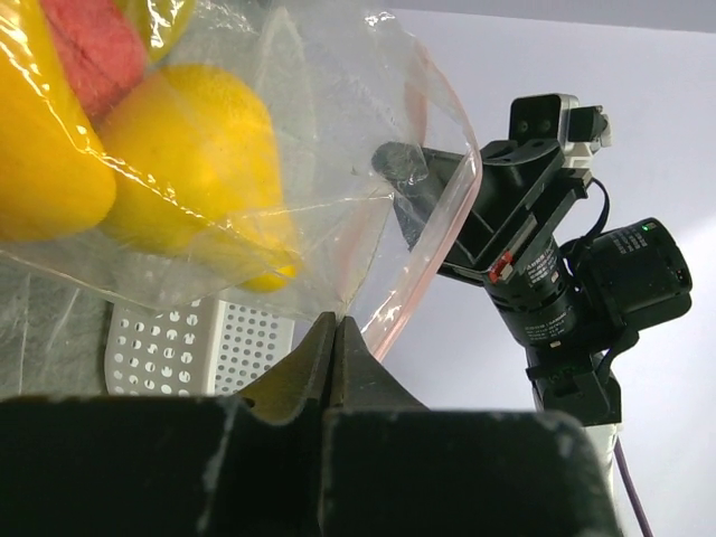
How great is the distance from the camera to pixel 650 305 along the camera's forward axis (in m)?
0.291

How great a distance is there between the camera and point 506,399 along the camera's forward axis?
2.493 ft

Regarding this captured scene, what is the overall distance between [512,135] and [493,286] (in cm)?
11.7

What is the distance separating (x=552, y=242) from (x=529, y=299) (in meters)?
0.042

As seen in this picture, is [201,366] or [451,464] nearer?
[451,464]

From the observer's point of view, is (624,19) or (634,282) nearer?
(634,282)

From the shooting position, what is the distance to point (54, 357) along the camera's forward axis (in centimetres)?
24.6

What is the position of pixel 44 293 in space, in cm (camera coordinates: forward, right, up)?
(23.4, -16.9, -1.2)

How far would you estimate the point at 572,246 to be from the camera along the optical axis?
1.019 feet

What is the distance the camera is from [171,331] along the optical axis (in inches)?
10.34

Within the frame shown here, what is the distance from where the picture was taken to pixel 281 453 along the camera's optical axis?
47mm

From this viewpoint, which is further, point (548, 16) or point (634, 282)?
point (548, 16)

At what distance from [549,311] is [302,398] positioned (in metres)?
0.265

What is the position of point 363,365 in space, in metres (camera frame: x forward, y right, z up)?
(0.098, 0.001, -0.021)

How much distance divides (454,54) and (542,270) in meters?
0.658

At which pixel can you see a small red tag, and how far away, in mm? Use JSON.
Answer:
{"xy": [500, 266], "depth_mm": 243}

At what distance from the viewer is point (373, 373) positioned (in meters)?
0.093

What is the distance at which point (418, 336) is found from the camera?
775 mm
